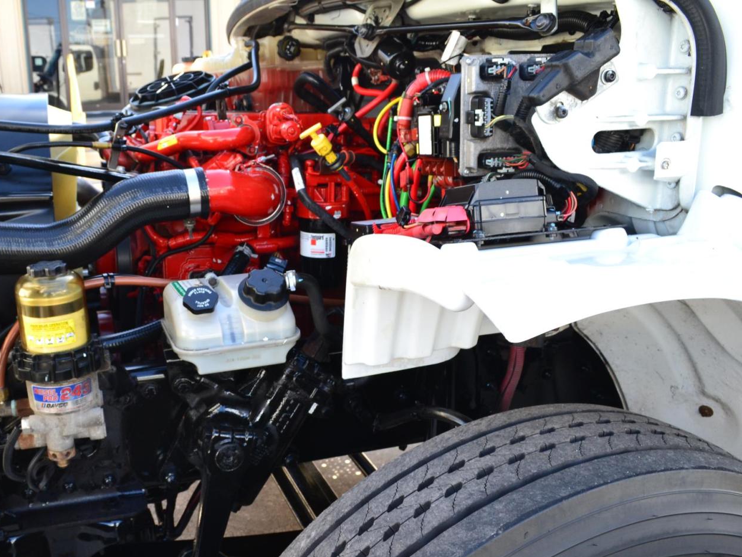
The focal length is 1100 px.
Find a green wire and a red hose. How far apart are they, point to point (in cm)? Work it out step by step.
Green wire: pixel (385, 167), depth ≈ 248.3 cm
Red hose: pixel (408, 103), depth ≈ 231.2 cm
Difference across the image ≈ 11.7 cm
Depth difference = 248.3 - 231.2 = 17.1 cm
Distance = √(difference across the image² + depth difference²) = √(11.7² + 17.1²) = 20.7 cm
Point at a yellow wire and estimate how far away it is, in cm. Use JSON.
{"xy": [378, 123], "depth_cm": 250.9}
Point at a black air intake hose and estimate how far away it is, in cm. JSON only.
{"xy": [98, 221], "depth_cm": 221.2}
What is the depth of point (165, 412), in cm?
232.9
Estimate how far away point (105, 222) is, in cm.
221.2
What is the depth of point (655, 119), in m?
2.03
